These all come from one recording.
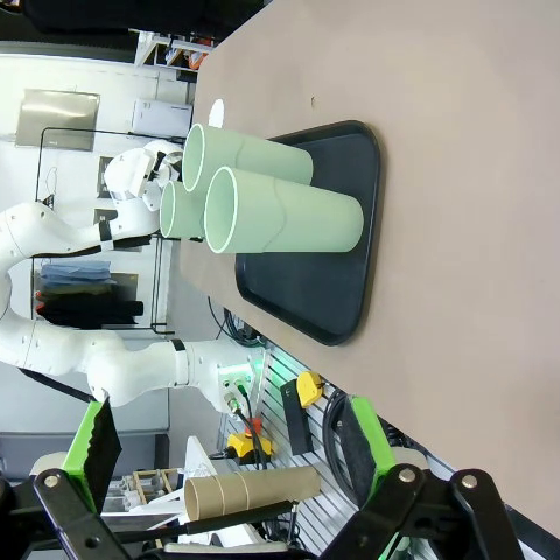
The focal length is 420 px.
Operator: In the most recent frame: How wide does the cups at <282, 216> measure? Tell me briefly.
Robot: I'd estimate 7 cm.
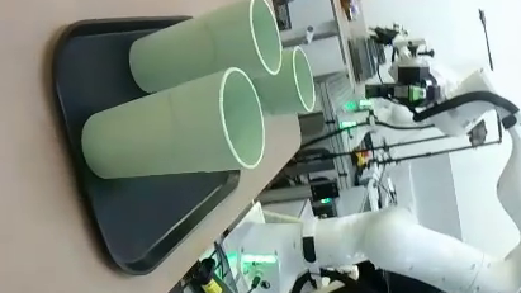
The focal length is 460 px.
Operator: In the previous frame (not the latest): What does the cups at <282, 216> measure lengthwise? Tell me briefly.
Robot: Around 17 cm, longest side.
